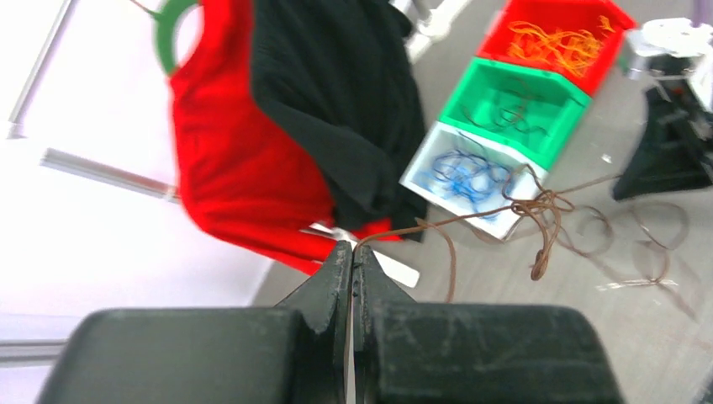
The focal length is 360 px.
Of the surface at (60, 68) and the surface at (594, 222), the more distant from the viewpoint is the surface at (594, 222).
Of the surface at (493, 194) and the surface at (666, 53), the camera is closer to the surface at (666, 53).
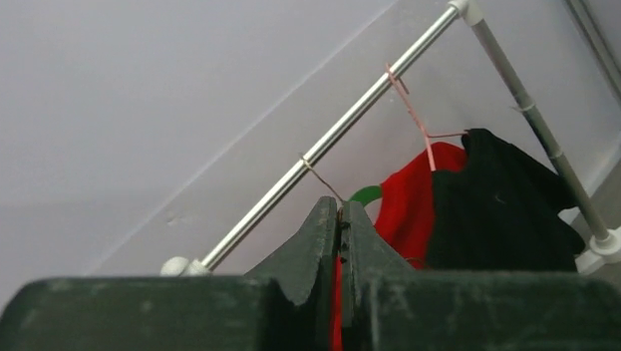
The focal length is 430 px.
Of the surface at (123, 168) and the surface at (454, 140), the more distant from the viewpoint is the surface at (454, 140).
Of the surface at (182, 62) and the surface at (430, 51), the camera is closer to the surface at (182, 62).
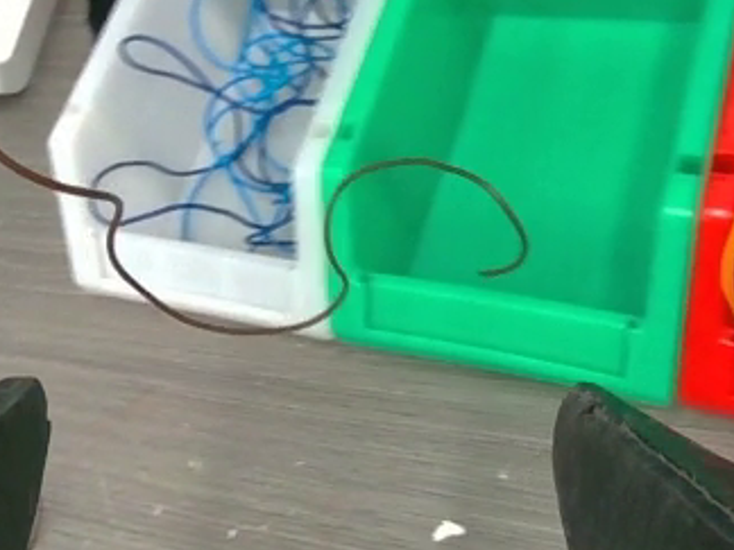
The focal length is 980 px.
Of the surface at (227, 46) and the surface at (361, 263), the more distant from the viewpoint is the surface at (227, 46).
Of the surface at (497, 150) and the surface at (655, 252), the camera is closer to the surface at (655, 252).
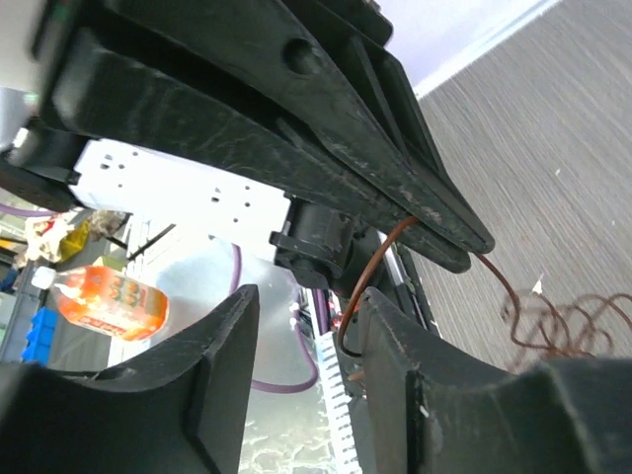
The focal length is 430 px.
Of the surface at (211, 380) and the surface at (251, 345), the more distant from the viewpoint is the surface at (251, 345).
Of the surface at (115, 118) and the surface at (200, 167), the camera is closer to the surface at (115, 118).
